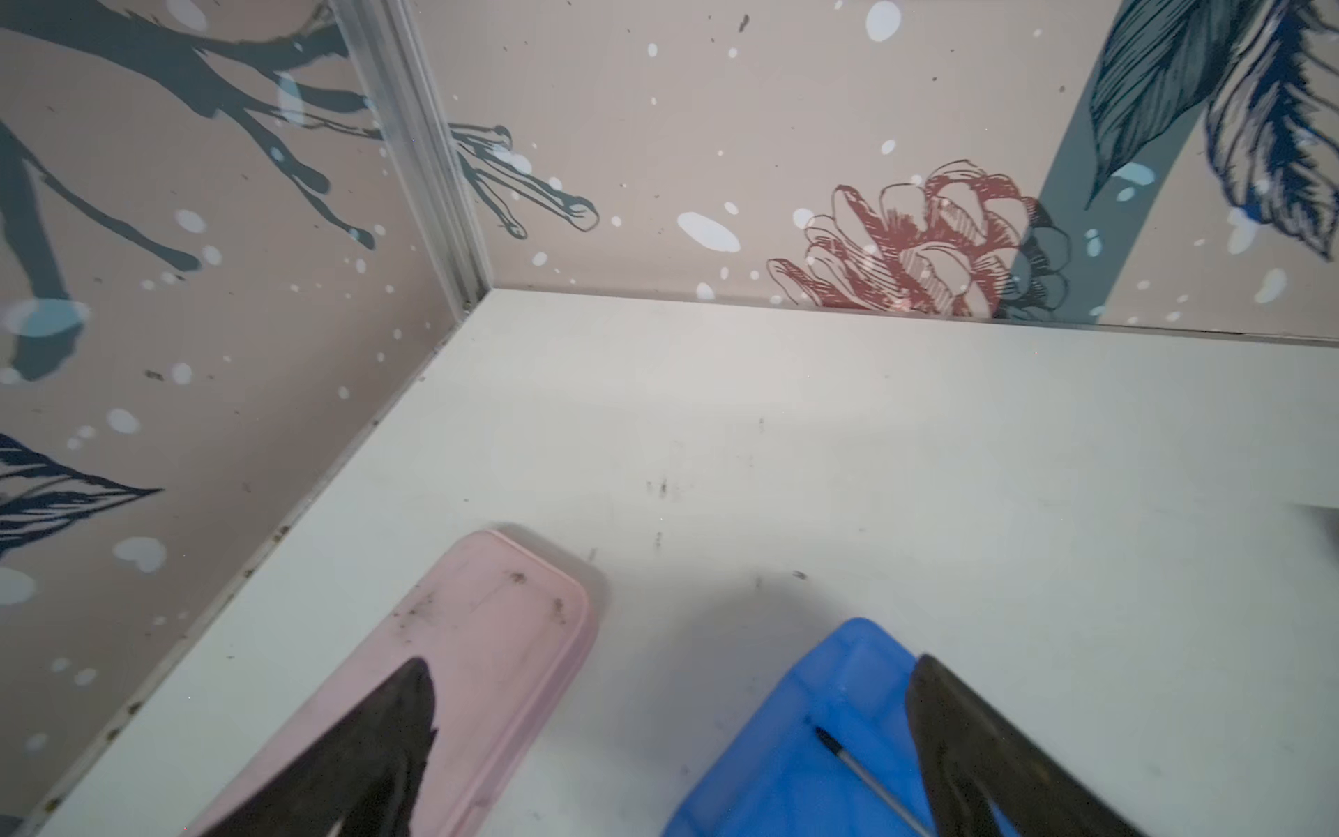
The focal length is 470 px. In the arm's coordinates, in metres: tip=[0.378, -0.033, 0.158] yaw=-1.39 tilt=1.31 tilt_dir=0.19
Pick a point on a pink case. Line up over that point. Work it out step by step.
Pink case: at (500, 646)
Going straight down, the gripper lands at: (675, 789)
Offset right in the image ~ -0.080 m
Offset up in the image ~ 0.056 m
Image right, in the arm's axes = (cos(yaw), sin(yaw)) = (cos(-1.39), sin(-1.39)) = (0.180, -0.984)
Image up, in the arm's axes = (-sin(yaw), cos(yaw)) = (0.984, 0.180)
Move = offset right * image right + offset up * image up = -0.080 * (0.180, -0.984) + 0.056 * (0.984, 0.180) = (0.041, 0.089) m
New position = tip + move = (0.378, -0.033) + (0.041, 0.089) = (0.419, 0.056) m
Length of the move = sqrt(0.041**2 + 0.089**2) = 0.098 m
Lined up before moving (within 0.02 m)? 0.098 >= 0.02, so no
